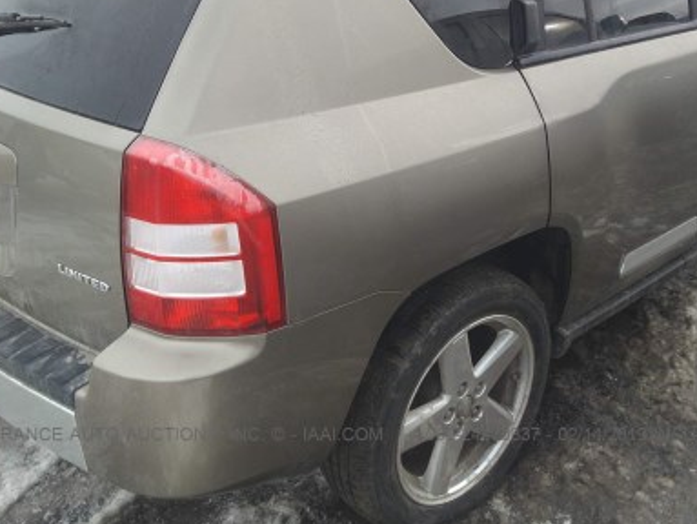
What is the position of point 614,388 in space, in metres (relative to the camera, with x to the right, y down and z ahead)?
(0.97, 0.46, 2.98)

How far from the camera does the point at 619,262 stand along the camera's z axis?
2.64 meters

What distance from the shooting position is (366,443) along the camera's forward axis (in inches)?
82.8

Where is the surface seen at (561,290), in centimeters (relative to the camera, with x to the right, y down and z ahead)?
(66, 9, 254)

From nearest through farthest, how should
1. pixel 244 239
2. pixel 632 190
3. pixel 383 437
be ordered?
pixel 244 239 < pixel 383 437 < pixel 632 190

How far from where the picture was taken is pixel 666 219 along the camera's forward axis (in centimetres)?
274

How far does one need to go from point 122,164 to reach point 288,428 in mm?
697

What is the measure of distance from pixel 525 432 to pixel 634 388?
0.62 m

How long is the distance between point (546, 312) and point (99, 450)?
1371 mm

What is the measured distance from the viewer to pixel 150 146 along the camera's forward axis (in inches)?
66.5

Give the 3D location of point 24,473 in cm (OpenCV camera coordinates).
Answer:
(-99, 65, 266)

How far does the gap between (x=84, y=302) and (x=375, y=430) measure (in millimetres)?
760

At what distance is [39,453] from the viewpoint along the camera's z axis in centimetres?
275

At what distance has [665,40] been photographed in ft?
8.28

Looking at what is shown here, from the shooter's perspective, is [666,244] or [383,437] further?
[666,244]

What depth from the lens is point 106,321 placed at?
6.15 feet

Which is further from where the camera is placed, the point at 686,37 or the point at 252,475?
the point at 686,37

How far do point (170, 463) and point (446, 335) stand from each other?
734 mm

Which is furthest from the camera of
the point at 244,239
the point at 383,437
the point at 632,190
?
the point at 632,190

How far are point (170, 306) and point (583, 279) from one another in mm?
1349

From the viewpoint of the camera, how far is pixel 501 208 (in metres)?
2.10

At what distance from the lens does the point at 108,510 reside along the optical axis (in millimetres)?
2527

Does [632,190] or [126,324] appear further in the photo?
[632,190]
